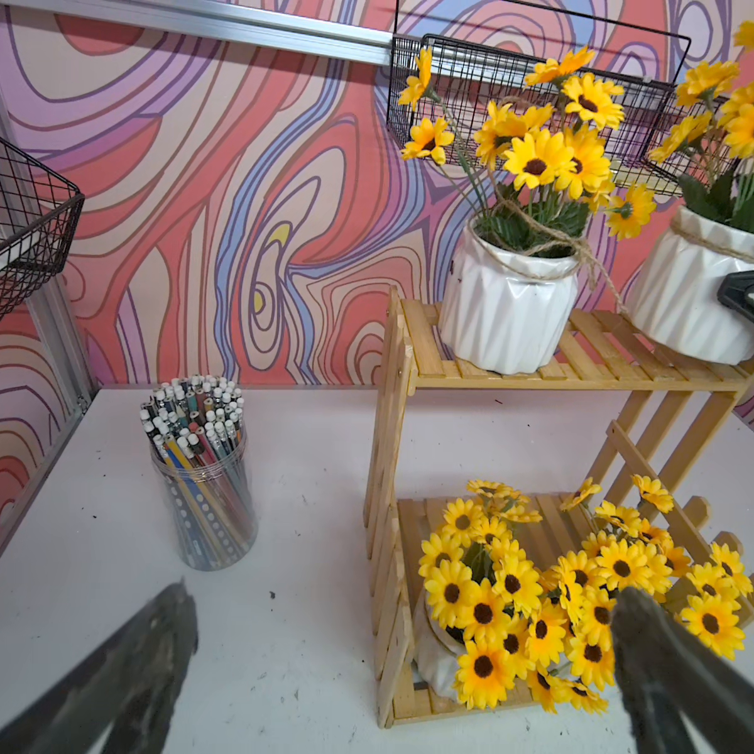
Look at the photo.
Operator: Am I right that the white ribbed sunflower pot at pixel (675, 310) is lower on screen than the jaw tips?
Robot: no
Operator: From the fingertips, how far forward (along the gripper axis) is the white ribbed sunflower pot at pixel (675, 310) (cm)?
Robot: 21.9 cm
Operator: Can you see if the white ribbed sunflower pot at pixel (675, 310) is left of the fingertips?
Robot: no
